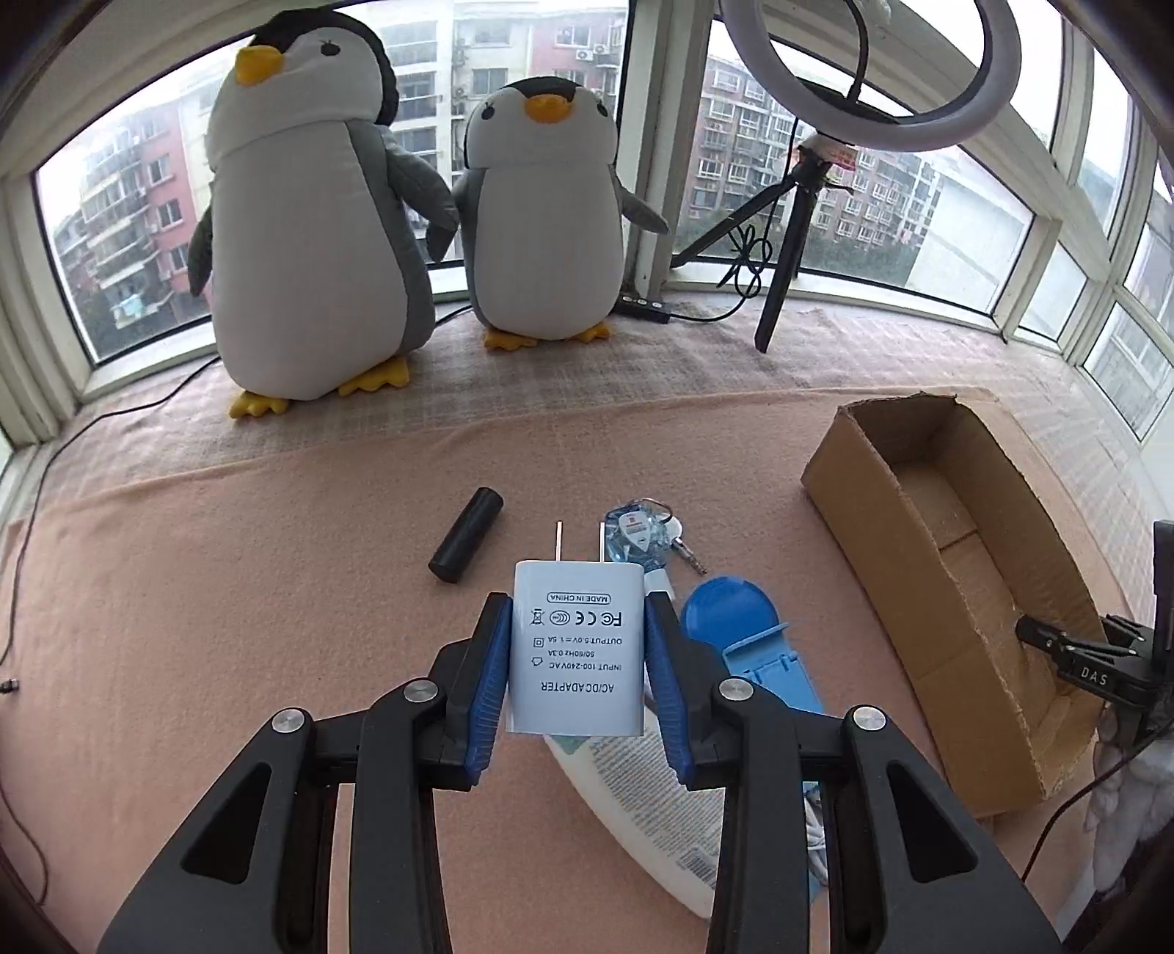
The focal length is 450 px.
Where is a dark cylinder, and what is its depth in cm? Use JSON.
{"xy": [483, 508], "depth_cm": 22.1}
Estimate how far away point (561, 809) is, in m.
0.147
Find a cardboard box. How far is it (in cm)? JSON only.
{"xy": [943, 531], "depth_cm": 24.4}
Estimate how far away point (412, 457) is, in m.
0.257
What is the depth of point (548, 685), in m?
0.098
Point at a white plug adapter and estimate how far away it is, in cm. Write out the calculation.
Pixel: (577, 647)
Opposite edges: (513, 629), (643, 631)
Size in pixels = sqrt((643 - 513)^2 + (631 - 629)^2) = 130 px
Real size ≈ 3.1 cm
Distance = focal length * real size / size in pixels = 450 * 3.1 / 130 = 10.7 cm
